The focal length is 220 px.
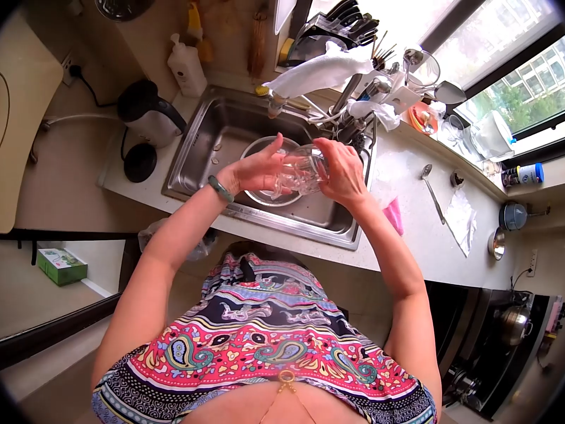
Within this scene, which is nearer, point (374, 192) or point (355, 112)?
point (355, 112)

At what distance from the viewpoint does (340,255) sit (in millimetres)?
687

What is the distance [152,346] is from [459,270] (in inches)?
44.71

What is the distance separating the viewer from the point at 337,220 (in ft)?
2.940

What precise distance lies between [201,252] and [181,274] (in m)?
1.091

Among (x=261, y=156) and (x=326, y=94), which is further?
(x=326, y=94)

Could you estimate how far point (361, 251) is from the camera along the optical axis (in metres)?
0.697

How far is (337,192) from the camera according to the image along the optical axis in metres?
0.370

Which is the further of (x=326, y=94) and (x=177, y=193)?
(x=326, y=94)

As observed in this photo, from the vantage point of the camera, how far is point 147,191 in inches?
24.94

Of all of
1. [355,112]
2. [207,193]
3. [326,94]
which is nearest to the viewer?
[207,193]

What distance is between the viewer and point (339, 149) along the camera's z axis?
35.9cm

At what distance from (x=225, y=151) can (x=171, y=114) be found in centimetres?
42.4

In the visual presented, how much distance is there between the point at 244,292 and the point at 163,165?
0.526 meters

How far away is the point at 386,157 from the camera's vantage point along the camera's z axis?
30.37 inches

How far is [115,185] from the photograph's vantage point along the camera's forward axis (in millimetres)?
633

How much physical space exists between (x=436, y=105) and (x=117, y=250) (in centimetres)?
204.0

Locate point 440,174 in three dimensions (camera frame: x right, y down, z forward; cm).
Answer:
(71.8, -16.3, 79.0)

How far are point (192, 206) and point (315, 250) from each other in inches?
17.34

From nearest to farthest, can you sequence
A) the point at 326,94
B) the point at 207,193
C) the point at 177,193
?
the point at 207,193
the point at 177,193
the point at 326,94

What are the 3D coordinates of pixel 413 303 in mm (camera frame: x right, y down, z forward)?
(233, 165, 312)

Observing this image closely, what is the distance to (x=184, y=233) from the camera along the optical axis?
34.7 cm

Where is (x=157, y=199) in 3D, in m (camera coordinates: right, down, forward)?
(-0.415, -0.037, 0.640)
